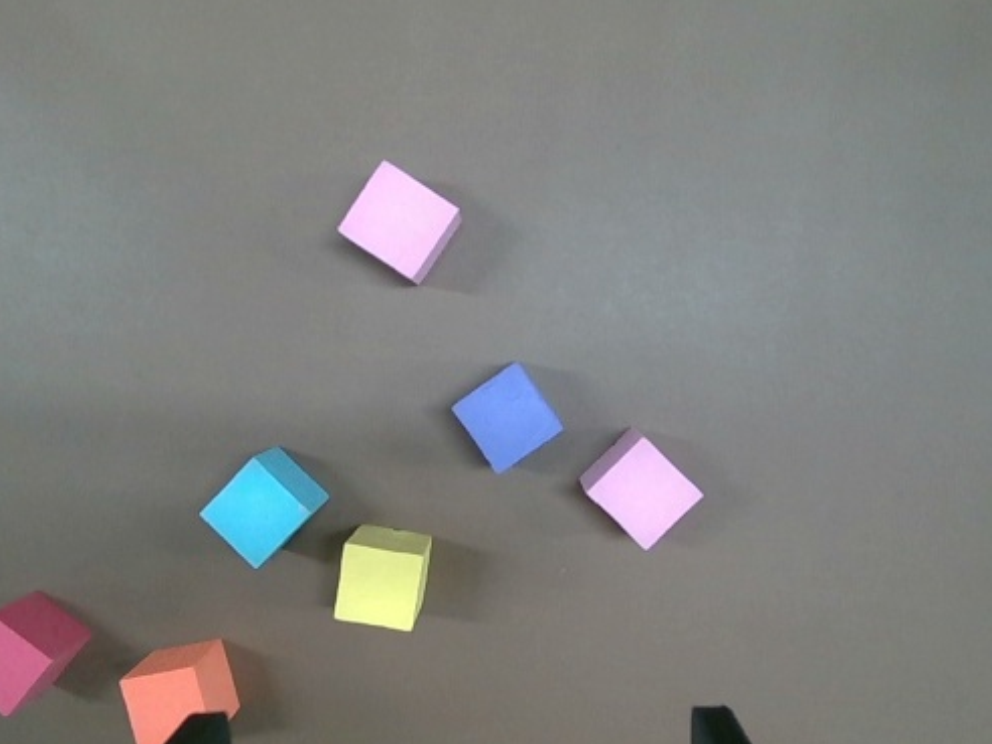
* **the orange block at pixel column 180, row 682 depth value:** 58 cm
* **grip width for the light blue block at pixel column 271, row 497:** 7 cm
